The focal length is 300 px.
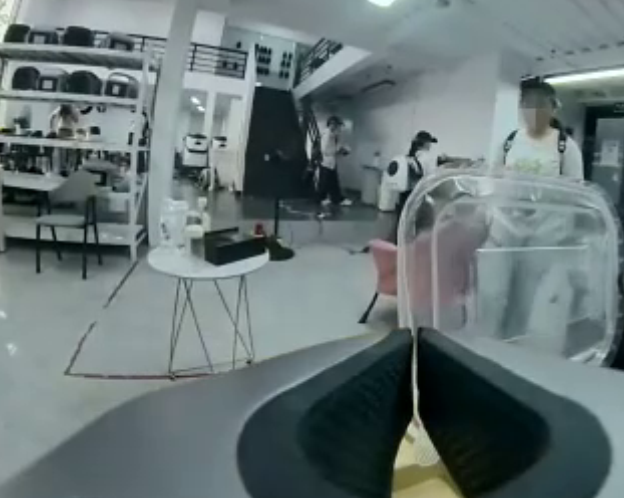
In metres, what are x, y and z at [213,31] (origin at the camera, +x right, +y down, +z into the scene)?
(-2.800, -5.172, 6.559)

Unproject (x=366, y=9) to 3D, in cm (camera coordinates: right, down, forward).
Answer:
(45.5, -268.9, 273.8)

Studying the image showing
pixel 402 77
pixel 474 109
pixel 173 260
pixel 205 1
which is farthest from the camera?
pixel 402 77

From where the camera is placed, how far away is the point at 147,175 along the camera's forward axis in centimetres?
321.8

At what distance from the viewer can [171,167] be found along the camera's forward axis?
3257 millimetres

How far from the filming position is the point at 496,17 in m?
2.156

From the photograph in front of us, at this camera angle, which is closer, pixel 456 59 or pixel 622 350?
pixel 622 350

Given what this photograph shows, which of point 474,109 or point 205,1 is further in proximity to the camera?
point 474,109

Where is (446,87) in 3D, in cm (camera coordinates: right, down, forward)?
(184.0, -230.0, 361.2)

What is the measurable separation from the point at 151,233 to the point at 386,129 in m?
3.909

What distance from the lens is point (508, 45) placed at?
2.667 metres

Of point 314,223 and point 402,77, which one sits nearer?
point 314,223

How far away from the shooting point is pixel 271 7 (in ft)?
9.636

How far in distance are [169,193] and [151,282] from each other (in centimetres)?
115.1

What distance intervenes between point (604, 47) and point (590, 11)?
0.901m

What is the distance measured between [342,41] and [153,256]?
3.377m

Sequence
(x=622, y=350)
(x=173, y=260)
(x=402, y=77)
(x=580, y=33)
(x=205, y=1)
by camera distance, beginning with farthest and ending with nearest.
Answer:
(x=402, y=77), (x=205, y=1), (x=580, y=33), (x=173, y=260), (x=622, y=350)

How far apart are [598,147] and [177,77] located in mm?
6190

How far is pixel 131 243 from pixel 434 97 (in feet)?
13.914

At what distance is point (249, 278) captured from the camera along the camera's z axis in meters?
2.808

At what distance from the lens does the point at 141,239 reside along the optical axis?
3.216 meters

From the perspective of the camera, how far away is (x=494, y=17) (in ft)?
7.094

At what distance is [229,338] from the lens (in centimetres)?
195.8
